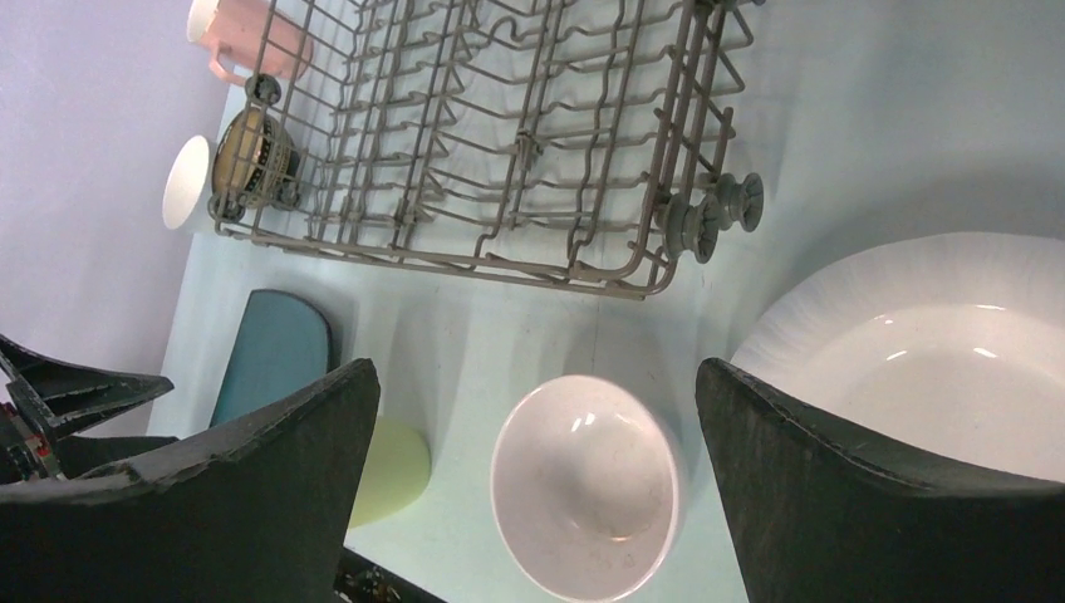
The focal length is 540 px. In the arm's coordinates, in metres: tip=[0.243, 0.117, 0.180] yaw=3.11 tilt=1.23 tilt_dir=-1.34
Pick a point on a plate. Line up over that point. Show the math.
Plate: at (911, 339)
Going straight down, the gripper lands at: (737, 403)
Offset right in the image ≈ 0.081 m
Offset up in the image ≈ 0.021 m
Image right, in the arm's axes = (cos(yaw), sin(yaw)) = (cos(3.11), sin(3.11)) = (-1.000, 0.032)
Image up, in the arm's axes = (-sin(yaw), cos(yaw)) = (-0.032, -1.000)
Move = offset right × image right + offset up × image up = 0.081 × (-1.000, 0.032) + 0.021 × (-0.032, -1.000) = (-0.082, -0.018) m
Goal = tip + move = (0.243, 0.117) + (-0.082, -0.018) = (0.161, 0.099) m
Length of the move = √((-0.082)² + (-0.018)²) = 0.084 m
Lined up to begin with (within 0.02 m)? 0.084 ≥ 0.02, so no
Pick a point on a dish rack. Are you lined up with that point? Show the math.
Dish rack: at (508, 126)
Going straight down, the gripper lands at: (737, 403)
Offset right in the image ≈ -0.152 m
Offset up in the image ≈ 0.220 m
Image right, in the arm's axes = (cos(yaw), sin(yaw)) = (cos(3.11), sin(3.11)) = (-1.000, 0.032)
Image up, in the arm's axes = (-sin(yaw), cos(yaw)) = (-0.032, -1.000)
Move = offset right × image right + offset up × image up = -0.152 × (-1.000, 0.032) + 0.220 × (-0.032, -1.000) = (0.145, -0.225) m
Goal = tip + move = (0.243, 0.117) + (0.145, -0.225) = (0.388, -0.108) m
Length of the move = √(0.145² + (-0.225)²) = 0.268 m
Lined up (within 0.02 m)? 0.268 ≥ 0.02, so no
